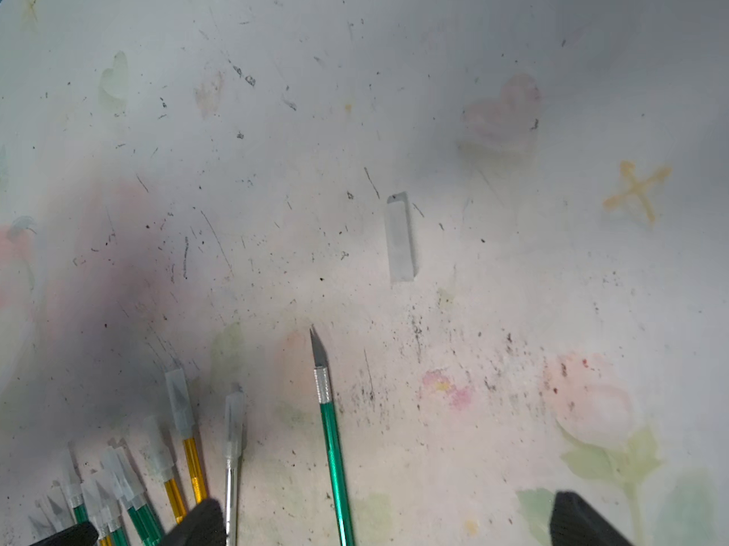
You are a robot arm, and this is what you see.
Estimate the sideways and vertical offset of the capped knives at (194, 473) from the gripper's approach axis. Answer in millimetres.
140 mm left, then 154 mm down
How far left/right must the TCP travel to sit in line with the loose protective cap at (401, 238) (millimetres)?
12 mm right
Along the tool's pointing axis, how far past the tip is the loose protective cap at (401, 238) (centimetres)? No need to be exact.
Around 14 cm
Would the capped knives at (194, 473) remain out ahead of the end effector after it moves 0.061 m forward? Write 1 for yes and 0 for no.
1
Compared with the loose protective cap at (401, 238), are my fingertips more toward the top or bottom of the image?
Bottom
